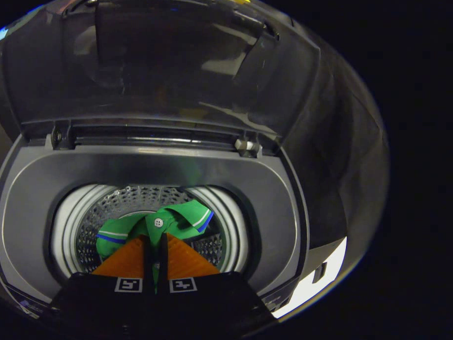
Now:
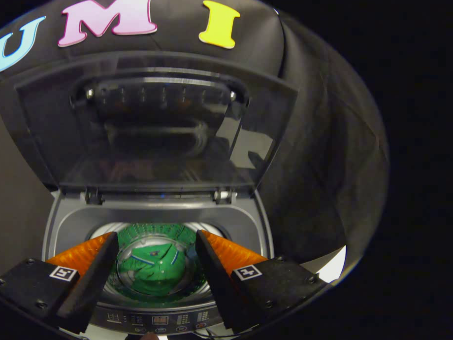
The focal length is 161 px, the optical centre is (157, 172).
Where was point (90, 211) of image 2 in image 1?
[57, 161]
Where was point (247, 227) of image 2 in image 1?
[277, 194]
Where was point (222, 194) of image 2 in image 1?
[247, 143]
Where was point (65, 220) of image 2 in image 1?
[20, 175]
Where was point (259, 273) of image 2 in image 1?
on the gripper
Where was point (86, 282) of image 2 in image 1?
on the gripper
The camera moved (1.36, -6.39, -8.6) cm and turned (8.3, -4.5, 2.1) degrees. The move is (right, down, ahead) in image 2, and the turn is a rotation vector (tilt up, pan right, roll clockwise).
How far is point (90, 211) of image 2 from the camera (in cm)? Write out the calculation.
Match in image 1: (57, 161)
Lens distortion: too large to triangulate
Depth by eye: about 25.3 cm
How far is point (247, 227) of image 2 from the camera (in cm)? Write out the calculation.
Match in image 1: (277, 194)
Lens distortion: too large to triangulate
Depth by eye: about 24.3 cm
